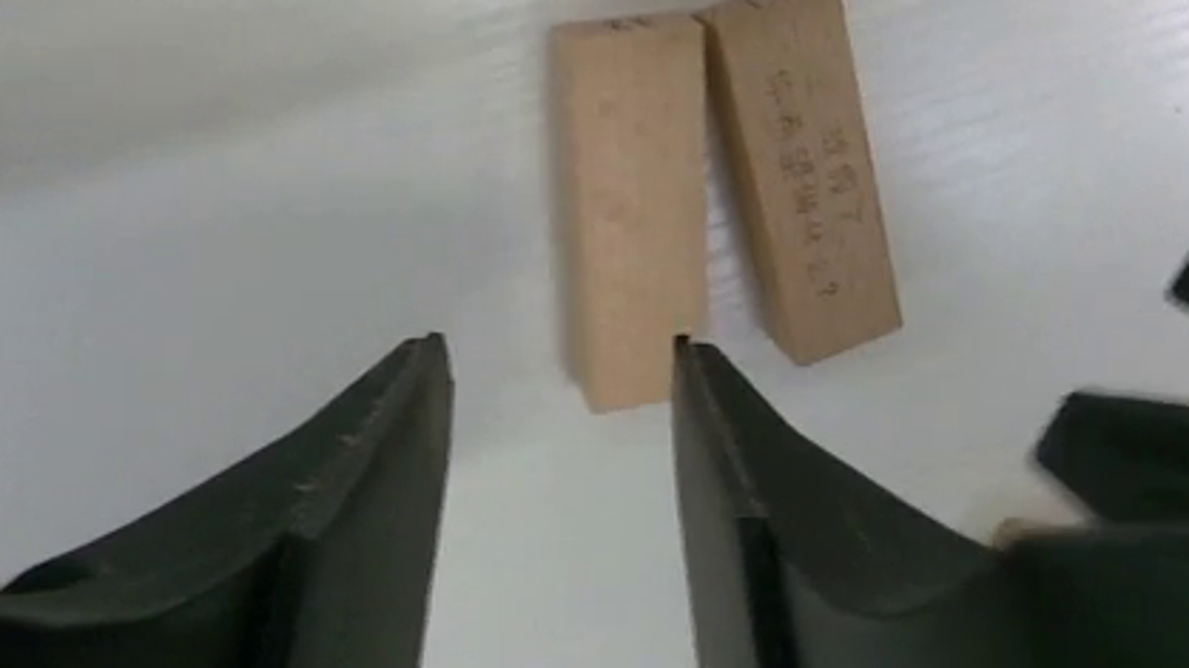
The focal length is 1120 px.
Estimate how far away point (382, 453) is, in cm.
10.6
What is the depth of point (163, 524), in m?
0.085
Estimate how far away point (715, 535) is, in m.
0.095
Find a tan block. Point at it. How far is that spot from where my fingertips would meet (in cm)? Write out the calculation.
Where the fingertips would meet: pixel (554, 362), depth ≈ 14.9 cm
Tan block: pixel (780, 58), depth ≈ 20.3 cm
Forward = object depth - fingertip depth = 20.3 - 14.9 = 5.4 cm
Right of the fingertips ≈ 3.9 cm
Down from the fingertips ≈ -4.9 cm
Straight-line distance = √(forward² + right² + down²) = √(5.4² + 3.9² + (-4.9)²) = 8.3 cm
